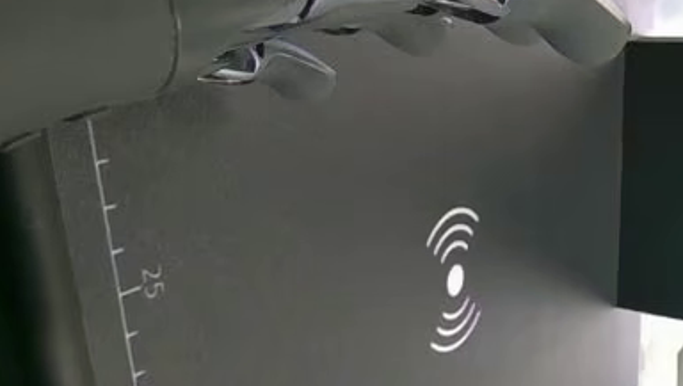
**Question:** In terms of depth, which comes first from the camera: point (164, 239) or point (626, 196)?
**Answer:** Point (164, 239).

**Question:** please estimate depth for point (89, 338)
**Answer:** 17.0 centimetres.

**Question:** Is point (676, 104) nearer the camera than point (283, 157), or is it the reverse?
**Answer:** Point (283, 157).

